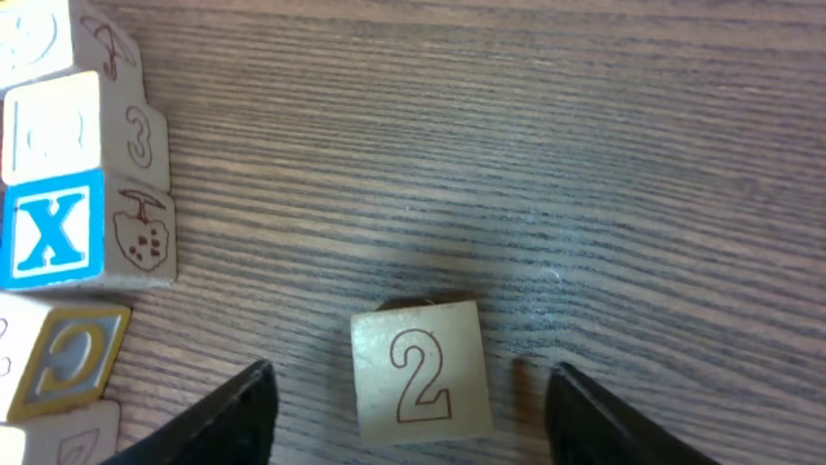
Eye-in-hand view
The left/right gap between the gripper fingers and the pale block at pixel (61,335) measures 9.6 centimetres to the left.
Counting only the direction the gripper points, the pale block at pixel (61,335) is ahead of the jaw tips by 2.0 centimetres.
